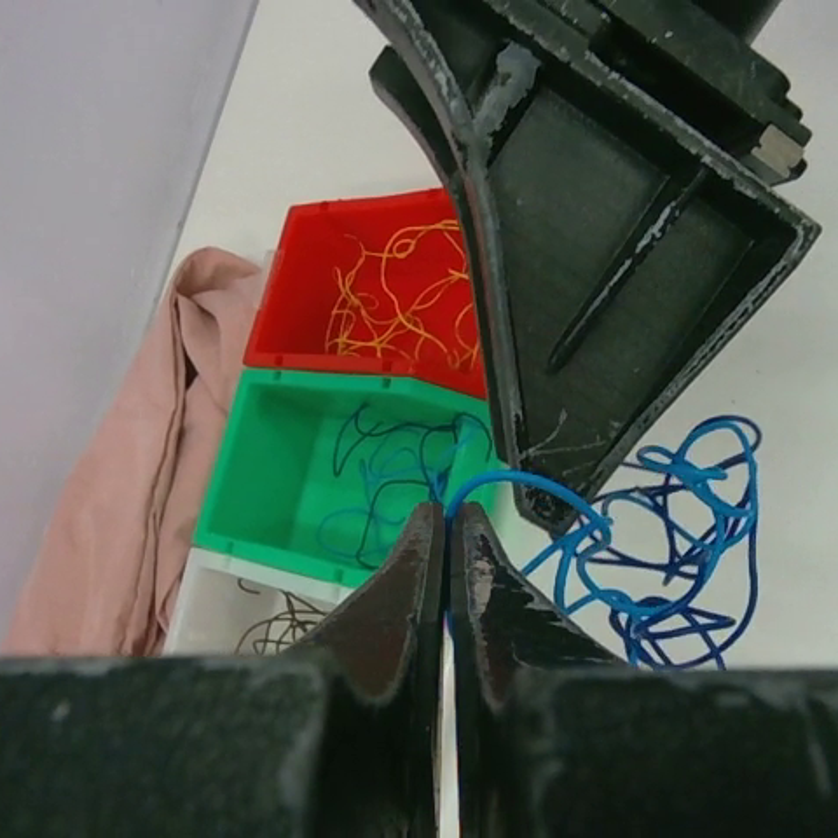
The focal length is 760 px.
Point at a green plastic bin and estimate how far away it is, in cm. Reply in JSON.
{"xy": [276, 519], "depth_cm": 52.8}
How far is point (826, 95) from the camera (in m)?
0.434
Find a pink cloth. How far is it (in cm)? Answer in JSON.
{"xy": [96, 601], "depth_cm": 52.1}
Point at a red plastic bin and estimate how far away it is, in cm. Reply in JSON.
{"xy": [369, 295], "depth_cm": 54.5}
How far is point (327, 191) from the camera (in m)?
0.629
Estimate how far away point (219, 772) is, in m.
0.030
